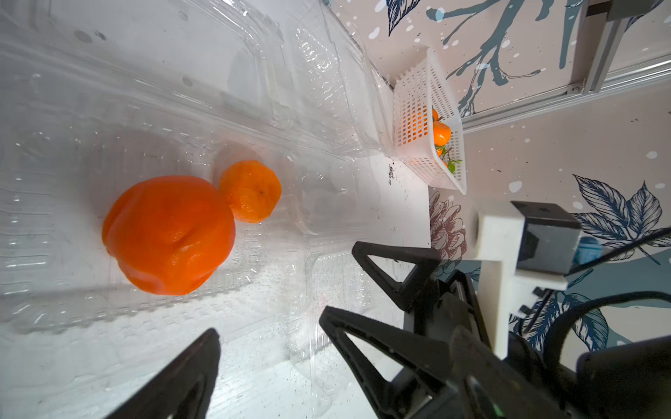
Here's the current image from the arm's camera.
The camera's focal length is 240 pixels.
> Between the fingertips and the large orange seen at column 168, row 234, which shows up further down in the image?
The fingertips are further down in the image.
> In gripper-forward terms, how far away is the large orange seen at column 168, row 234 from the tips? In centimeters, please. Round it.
About 6 cm.
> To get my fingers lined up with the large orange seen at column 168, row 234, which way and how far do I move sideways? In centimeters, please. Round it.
It comes to 10 cm to the left.
